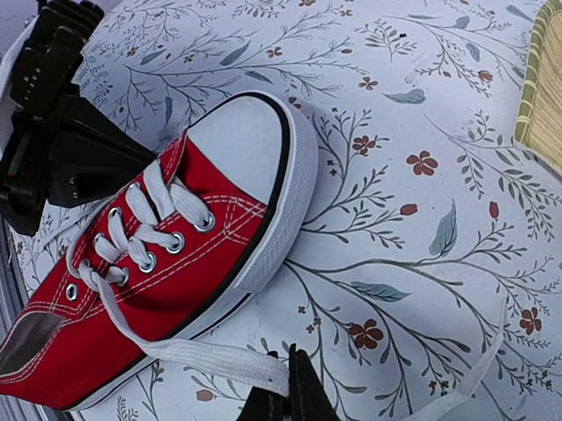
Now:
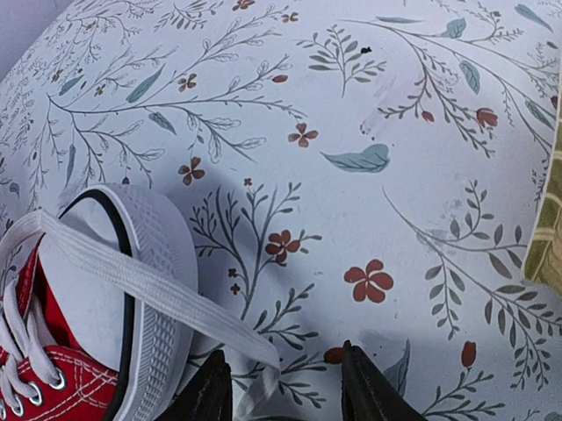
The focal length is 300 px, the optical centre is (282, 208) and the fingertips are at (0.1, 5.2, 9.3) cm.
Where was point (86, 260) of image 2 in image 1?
[248, 127]
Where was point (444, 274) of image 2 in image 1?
[469, 160]
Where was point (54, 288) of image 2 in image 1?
[209, 154]
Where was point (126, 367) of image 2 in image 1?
[275, 199]
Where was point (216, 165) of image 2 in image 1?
[309, 101]
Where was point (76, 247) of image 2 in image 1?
[237, 122]
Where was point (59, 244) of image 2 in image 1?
[214, 125]
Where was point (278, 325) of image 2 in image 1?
[366, 192]
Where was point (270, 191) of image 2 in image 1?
[351, 114]
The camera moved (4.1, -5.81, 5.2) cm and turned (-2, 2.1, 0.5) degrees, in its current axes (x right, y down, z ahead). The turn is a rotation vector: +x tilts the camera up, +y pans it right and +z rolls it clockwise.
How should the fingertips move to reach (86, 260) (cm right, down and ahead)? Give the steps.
In image 1: (248, 127)
Lens distortion: too large to triangulate
Depth ≈ 8.0 cm
Right of the camera ≈ -6.2 cm
Down from the camera ≈ 1.6 cm
Offset = (right, down, depth) - fingertips = (-6.2, 1.6, 8.0) - (0.1, 5.2, 9.3) = (-6.3, -3.6, -1.3) cm
Would the fingertips close on that exact spot? no
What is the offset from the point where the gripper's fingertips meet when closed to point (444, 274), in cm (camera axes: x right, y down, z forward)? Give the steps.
In image 1: (469, 160)
Lens distortion: too large to triangulate
Depth ≈ 9.8 cm
Right of the camera ≈ 6.0 cm
Down from the camera ≈ 2.4 cm
Offset = (right, down, depth) - fingertips = (6.0, 2.4, 9.8) - (0.1, 5.2, 9.3) = (5.9, -2.8, 0.5) cm
Would the fingertips close on that exact spot? no
